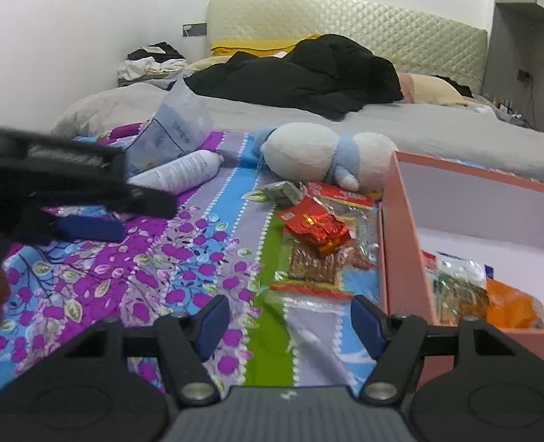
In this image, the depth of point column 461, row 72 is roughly 62.3 inches.
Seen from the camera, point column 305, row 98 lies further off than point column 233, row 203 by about 11.2 inches.
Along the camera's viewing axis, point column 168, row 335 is 3.1 inches out.
